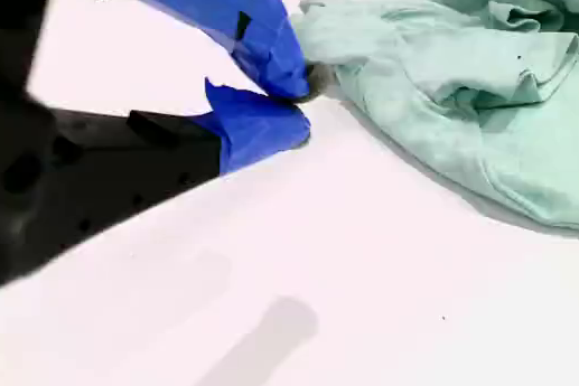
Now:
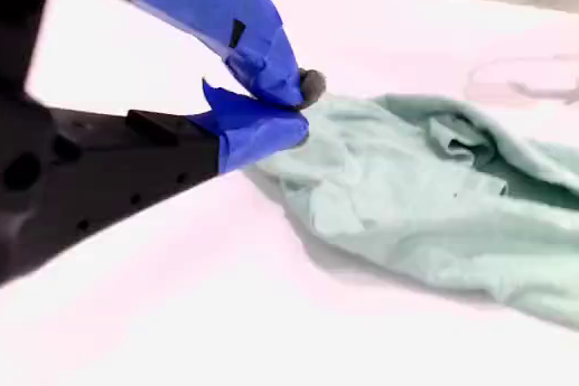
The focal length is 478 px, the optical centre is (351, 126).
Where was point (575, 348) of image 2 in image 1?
out of view
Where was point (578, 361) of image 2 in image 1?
out of view
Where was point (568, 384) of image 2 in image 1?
out of view
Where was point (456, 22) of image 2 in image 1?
out of view
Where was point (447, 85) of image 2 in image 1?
out of view
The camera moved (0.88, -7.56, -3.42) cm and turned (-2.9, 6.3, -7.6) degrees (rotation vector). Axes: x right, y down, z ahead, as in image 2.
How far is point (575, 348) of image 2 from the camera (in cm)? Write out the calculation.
In image 1: out of view, so can't triangulate
Depth by eye: about 18.7 cm
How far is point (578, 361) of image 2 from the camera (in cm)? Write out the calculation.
In image 1: out of view, so can't triangulate
Depth by eye: about 18.2 cm
